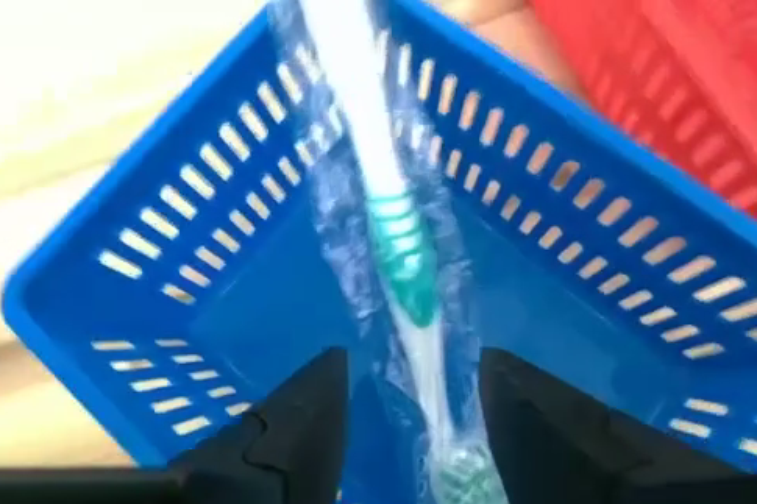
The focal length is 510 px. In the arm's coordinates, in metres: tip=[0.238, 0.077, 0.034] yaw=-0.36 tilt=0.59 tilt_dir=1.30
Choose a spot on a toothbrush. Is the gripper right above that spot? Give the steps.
Toothbrush: pixel (389, 267)
Spot straight below the gripper: (417, 374)
Gap right in the picture ~ -0.006 m
Gap up in the picture ~ 0.020 m
Picture right, in the arm's axes = (cos(yaw), sin(yaw)) = (cos(-0.36), sin(-0.36)) = (0.936, -0.352)
Picture up, in the arm's axes = (-sin(yaw), cos(yaw)) = (0.352, 0.936)
Move = gap right * picture right + gap up * picture up = -0.006 * (0.936, -0.352) + 0.020 * (0.352, 0.936) = (0.001, 0.021) m
Target = tip + move = (0.238, 0.077) + (0.001, 0.021) = (0.239, 0.098) m
Length of the move = sqrt(0.001**2 + 0.021**2) = 0.021 m
Lined up (within 0.02 m)? 0.021 >= 0.02, so no
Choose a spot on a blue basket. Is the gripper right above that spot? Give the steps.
Blue basket: pixel (164, 312)
Spot straight below the gripper: (417, 374)
Gap right in the picture ~ -0.071 m
Gap up in the picture ~ 0.019 m
Picture right, in the arm's axes = (cos(yaw), sin(yaw)) = (cos(-0.36), sin(-0.36)) = (0.936, -0.352)
Picture up, in the arm's axes = (-sin(yaw), cos(yaw)) = (0.352, 0.936)
Move = gap right * picture right + gap up * picture up = -0.071 * (0.936, -0.352) + 0.019 * (0.352, 0.936) = (-0.060, 0.043) m
Target = tip + move = (0.238, 0.077) + (-0.060, 0.043) = (0.178, 0.120) m
Length of the move = sqrt((-0.060)**2 + 0.043**2) = 0.074 m
Lined up (within 0.02 m)? 0.074 >= 0.02, so no
